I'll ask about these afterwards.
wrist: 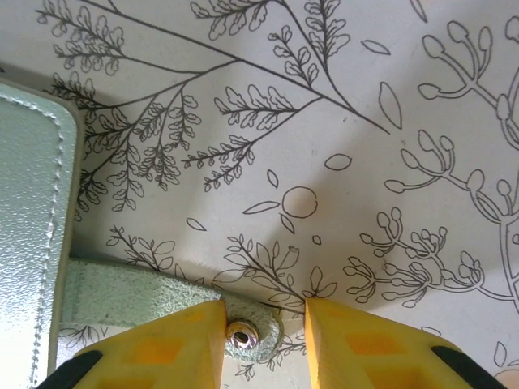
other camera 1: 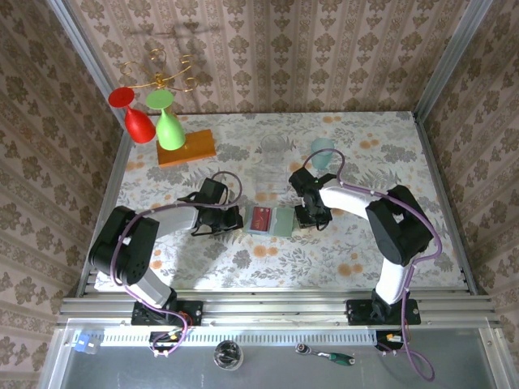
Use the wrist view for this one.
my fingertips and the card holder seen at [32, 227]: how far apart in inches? 2.6
